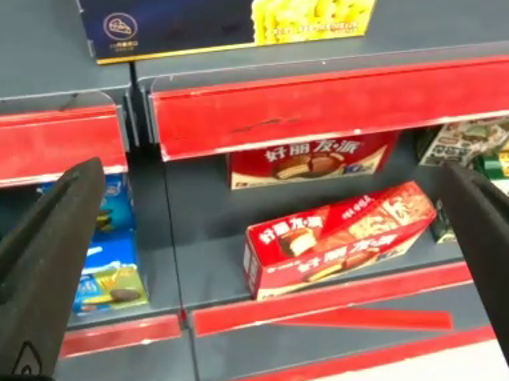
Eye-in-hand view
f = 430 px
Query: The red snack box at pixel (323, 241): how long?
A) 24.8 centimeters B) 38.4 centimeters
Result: A
